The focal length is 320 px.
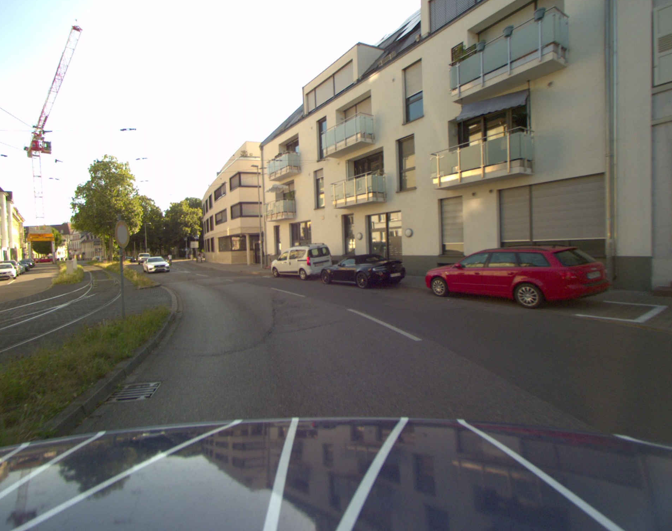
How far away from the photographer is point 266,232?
87.5 feet

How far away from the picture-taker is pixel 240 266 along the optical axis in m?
31.4

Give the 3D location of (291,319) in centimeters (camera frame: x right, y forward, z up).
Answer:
(-124, 831, -139)

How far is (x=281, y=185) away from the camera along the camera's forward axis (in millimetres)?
24424

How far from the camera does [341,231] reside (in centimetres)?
1913

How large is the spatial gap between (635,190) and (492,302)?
483cm

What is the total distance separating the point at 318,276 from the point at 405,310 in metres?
7.83

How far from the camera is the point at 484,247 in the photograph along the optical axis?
12.7 metres

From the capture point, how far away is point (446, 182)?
12613mm

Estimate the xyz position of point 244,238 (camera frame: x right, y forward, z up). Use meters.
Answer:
(-11.17, 37.24, 3.26)

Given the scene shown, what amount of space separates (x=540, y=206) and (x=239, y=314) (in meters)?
10.2

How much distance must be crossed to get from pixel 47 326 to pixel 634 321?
14.1 metres

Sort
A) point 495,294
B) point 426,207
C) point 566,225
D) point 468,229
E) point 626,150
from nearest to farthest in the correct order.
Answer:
point 495,294 < point 626,150 < point 566,225 < point 468,229 < point 426,207

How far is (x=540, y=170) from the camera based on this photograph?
11.2 meters

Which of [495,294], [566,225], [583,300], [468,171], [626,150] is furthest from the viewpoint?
[468,171]

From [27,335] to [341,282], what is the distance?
10357 mm

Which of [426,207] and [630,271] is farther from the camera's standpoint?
[426,207]

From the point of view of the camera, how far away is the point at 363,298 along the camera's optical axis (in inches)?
464

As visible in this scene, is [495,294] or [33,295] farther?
[33,295]

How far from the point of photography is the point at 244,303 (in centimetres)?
1036

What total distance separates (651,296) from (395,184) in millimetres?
9404

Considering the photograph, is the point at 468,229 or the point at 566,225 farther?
the point at 468,229

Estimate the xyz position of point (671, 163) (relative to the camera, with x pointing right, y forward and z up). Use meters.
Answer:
(8.17, 9.10, 2.55)
